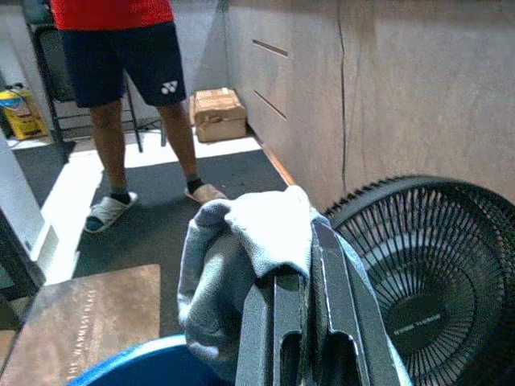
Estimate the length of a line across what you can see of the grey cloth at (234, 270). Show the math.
Physical size ≈ 6.0 cm
Opposite edges: (186, 337), (295, 187)
Size in pixels = √((295 − 186)² + (337 − 187)²) = 185 px
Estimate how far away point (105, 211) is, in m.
1.276
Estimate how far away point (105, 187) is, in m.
1.520
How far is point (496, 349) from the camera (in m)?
0.432
